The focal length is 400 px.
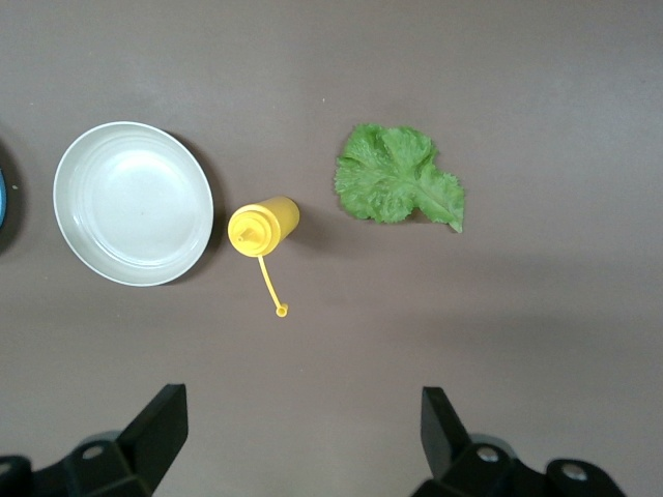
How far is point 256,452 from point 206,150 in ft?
1.38

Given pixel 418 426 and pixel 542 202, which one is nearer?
pixel 542 202

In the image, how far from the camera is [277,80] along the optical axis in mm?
462

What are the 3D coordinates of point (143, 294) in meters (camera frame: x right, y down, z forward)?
(-0.253, 0.059, 0.529)

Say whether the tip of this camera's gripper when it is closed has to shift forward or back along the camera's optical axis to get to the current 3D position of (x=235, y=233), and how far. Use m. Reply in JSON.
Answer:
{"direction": "forward", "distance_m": 0.184}

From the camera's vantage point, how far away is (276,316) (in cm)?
52.3

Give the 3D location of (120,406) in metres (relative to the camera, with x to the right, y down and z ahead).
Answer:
(-0.304, 0.223, 0.566)

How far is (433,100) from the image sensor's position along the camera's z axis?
17.97 inches

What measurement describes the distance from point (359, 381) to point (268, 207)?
28.6 cm

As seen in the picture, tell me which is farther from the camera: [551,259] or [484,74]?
[551,259]

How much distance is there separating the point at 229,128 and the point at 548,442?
1.908 feet

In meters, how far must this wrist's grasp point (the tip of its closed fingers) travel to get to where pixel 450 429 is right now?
0.07

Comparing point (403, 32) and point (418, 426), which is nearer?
point (403, 32)

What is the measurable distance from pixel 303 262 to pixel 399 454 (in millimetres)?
301

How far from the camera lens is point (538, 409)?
20.71 inches

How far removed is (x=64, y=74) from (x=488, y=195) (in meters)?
0.53

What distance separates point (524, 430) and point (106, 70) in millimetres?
700

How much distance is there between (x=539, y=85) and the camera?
1.460 feet

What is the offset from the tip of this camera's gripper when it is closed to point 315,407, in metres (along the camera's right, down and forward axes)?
(-0.015, 0.155, 0.383)

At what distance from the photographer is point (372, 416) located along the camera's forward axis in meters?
0.54

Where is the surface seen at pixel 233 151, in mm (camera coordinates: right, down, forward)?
(-121, -119, 482)

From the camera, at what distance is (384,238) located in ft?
1.62

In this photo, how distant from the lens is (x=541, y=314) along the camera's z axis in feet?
1.64

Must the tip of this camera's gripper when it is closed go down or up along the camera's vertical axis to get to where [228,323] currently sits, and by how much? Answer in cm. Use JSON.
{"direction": "down", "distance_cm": 3.7}

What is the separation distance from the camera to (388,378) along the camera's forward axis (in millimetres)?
530
